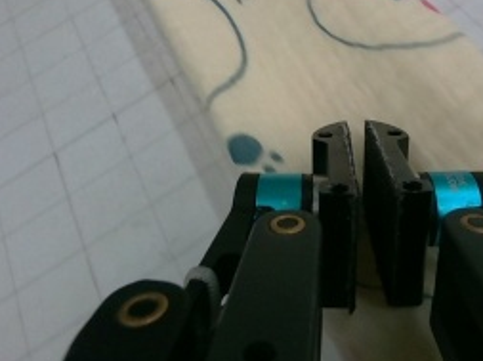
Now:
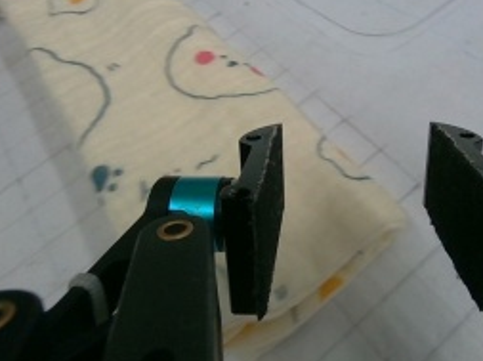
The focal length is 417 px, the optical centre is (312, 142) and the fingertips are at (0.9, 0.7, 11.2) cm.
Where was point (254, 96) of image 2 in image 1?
[432, 47]
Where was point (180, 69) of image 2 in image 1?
[326, 1]
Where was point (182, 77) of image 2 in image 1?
[330, 13]
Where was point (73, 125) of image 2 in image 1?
[198, 73]
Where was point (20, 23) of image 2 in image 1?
out of view
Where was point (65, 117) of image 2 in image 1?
[186, 60]
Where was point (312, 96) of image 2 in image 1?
out of view
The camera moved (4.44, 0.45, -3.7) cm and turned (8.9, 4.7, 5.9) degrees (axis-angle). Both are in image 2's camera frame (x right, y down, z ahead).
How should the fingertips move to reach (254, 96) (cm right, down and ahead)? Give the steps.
Same point in image 1: (432, 47)
Lens distortion: small
Corrected for the turn = (432, 47) rotated by (-8.9, -4.7, -5.9) degrees = (387, 105)
Parallax in x = 387 - 254 = 133 px
Pixels from centre = 387 - 312 = 75 px
Depth = (focal length × move right - pixels from centre × move ahead) / parallax = (417 × 4.44 - 75 × (-3.7)) / 133 = (1851.48 - (-277.5)) / 133 = 2128.98 / 133 = 16.0 cm
Right of the camera = (x - centre x) × depth / focal length = (254 - 312) × 16.0 / 417 = -2.2 cm
Down from the camera = (y - centre y) × depth / focal length = (96 - 142) × 16.0 / 417 = -1.8 cm
From the fingertips = (right, down, depth) - fingertips = (-2.2, -1.8, 16.0) - (0.9, 0.7, 11.2) = (-3.1, -2.5, 4.8) cm
Between the fingers? no
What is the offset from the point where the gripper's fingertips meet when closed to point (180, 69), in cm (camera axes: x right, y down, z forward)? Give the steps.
Same point in image 1: (326, 1)
Lens distortion: small
Corrected for the turn = (326, 1) rotated by (-8.9, -4.7, -5.9) degrees = (281, 71)
Parallax in x = 281 - 180 = 101 px
Pixels from centre = 281 - 312 = -31 px
Depth = (focal length × move right - pixels from centre × move ahead) / parallax = (417 × 4.44 - (-31) × (-3.7)) / 101 = (1851.48 - 114.7) / 101 = 1736.78 / 101 = 17.2 cm
Right of the camera = (x - centre x) × depth / focal length = (180 - 312) × 17.2 / 417 = -5.4 cm
Down from the camera = (y - centre y) × depth / focal length = (69 - 142) × 17.2 / 417 = -3.0 cm
From the fingertips = (right, down, depth) - fingertips = (-5.4, -3.0, 17.2) - (0.9, 0.7, 11.2) = (-6.3, -3.7, 6.0) cm
Between the fingers? no
